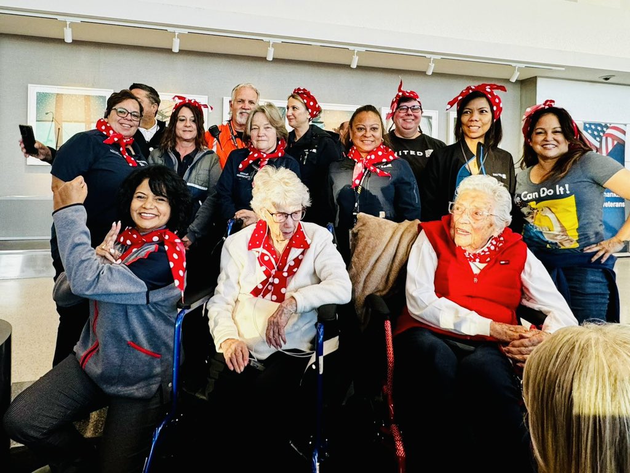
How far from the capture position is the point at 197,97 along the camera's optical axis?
672 cm

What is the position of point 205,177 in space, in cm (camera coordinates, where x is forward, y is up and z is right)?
(295, 38, -70)

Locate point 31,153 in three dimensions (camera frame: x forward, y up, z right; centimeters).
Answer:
(271, 49, -166)

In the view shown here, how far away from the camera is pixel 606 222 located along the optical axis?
788 centimetres

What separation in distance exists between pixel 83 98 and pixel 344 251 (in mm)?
5328

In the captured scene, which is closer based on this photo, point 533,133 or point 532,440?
point 532,440

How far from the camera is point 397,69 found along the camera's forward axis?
24.5 ft

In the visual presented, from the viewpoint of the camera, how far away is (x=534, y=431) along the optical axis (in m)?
0.74

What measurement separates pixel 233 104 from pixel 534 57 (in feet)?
18.0

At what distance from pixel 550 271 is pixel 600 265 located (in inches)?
9.0

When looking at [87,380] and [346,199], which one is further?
[346,199]

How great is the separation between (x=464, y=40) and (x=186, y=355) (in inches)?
245

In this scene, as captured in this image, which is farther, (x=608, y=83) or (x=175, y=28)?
(x=608, y=83)

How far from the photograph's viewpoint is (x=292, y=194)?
2.06 m

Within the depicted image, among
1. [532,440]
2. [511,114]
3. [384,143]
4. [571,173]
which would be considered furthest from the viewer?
[511,114]

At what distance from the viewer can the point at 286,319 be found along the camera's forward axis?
182 centimetres

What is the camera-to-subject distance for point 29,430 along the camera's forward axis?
1632 millimetres

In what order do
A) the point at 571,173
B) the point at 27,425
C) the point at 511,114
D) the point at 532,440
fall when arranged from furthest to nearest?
the point at 511,114 > the point at 571,173 > the point at 27,425 > the point at 532,440

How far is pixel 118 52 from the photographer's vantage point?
635 centimetres

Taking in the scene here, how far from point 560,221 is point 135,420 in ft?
7.23

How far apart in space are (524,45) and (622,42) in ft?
6.03

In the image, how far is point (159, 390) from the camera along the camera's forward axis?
1.80m

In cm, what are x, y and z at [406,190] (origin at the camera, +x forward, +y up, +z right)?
(267, 27, 53)
